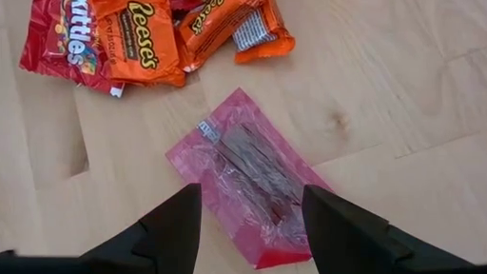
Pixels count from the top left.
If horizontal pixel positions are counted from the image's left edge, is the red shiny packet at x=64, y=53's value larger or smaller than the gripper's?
smaller
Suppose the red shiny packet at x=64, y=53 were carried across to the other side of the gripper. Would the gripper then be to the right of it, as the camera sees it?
no
